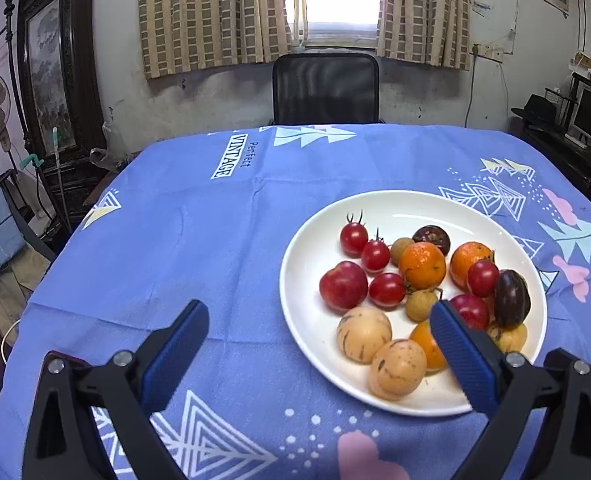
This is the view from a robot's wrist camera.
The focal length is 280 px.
> Checking: how far is the spot at pixel <263, 18> from my camera right now (cm)? No need to be exact.
As far as I can tell, the spot at pixel <263, 18> is 84cm from the camera.
> What depth would a depth sensor at the camera report for the spot at pixel <249, 118> (cm)? No need to be exact.
Seen from the camera, the spot at pixel <249, 118> lies at a depth of 123cm.
> How far is the spot at pixel <503, 104> from me, looking through this camera (cm)? No need to be exact.
The z-distance from the camera to the spot at pixel <503, 104> is 107cm.
> I want to know how far the spot at pixel <246, 82> is from the camera. In cm, please. No need to be exact.
The range from the camera to the spot at pixel <246, 82> is 112cm.
